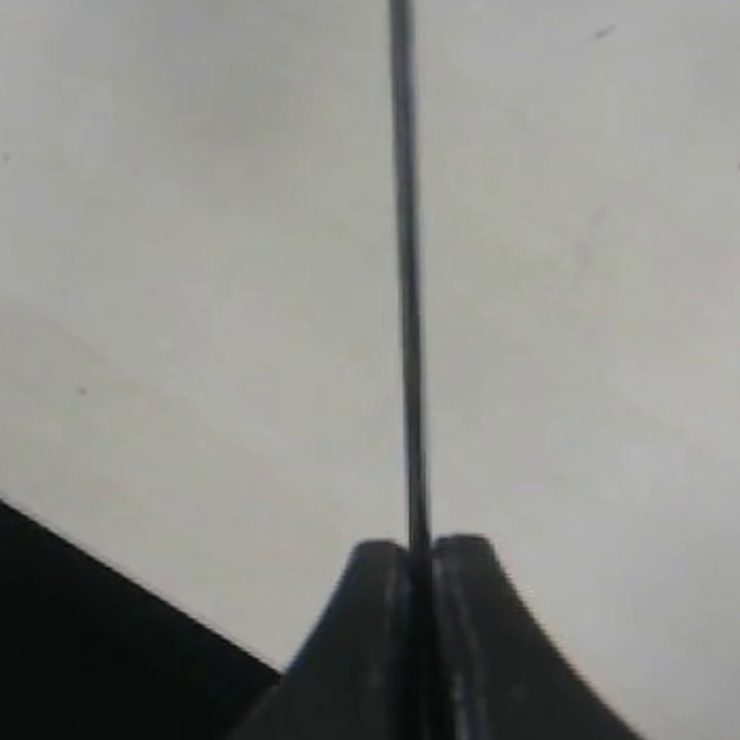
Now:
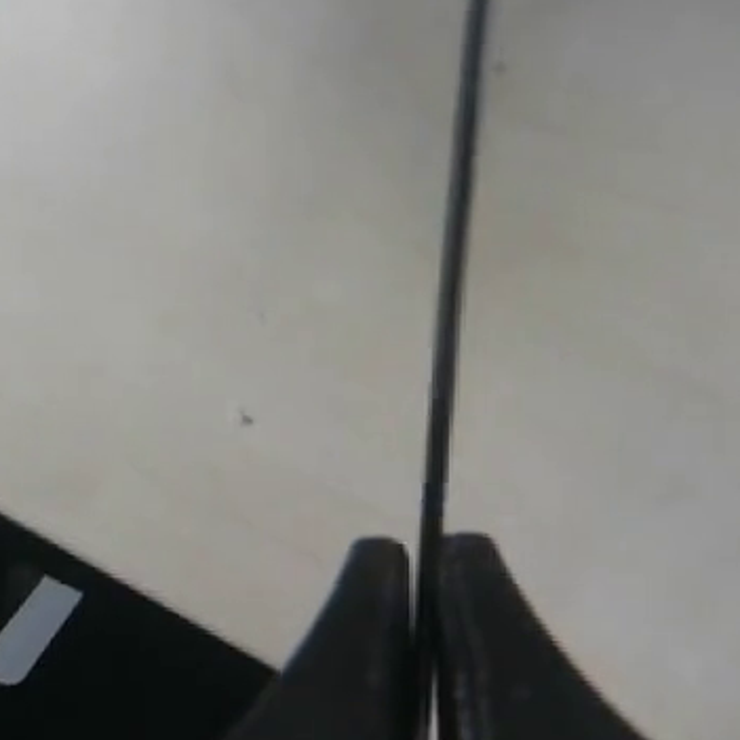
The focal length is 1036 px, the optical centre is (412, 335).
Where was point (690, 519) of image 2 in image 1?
[362, 370]
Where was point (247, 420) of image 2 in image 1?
out of view
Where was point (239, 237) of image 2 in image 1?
out of view
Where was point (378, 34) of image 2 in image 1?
out of view
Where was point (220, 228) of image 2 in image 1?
out of view
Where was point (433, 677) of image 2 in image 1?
on the gripper
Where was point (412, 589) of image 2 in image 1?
on the gripper
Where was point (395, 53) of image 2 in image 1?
out of view
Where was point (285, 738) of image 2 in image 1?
on the gripper
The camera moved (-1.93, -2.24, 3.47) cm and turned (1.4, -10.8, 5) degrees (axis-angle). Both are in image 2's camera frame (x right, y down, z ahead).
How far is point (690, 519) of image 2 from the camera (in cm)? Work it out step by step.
Match in image 1: (362, 370)
Lens distortion: small
Without the rotation = (362, 370) rotated by (-1.4, 10.8, -5) degrees = (563, 392)
Parallax in x = 563 - 690 = -127 px
Pixels from centre = 563 - 412 = 151 px
Depth = (focal length * move right - pixels from centre * move ahead) / parallax = (1036 * (-1.93) - 151 * 3.47) / (-127) = (-1999.48 - 523.97) / (-127) = -2523.45 / (-127) = 19.9 cm
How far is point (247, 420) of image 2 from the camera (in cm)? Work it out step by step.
Match in image 1: out of view, so can't triangulate
Depth: about 22.0 cm
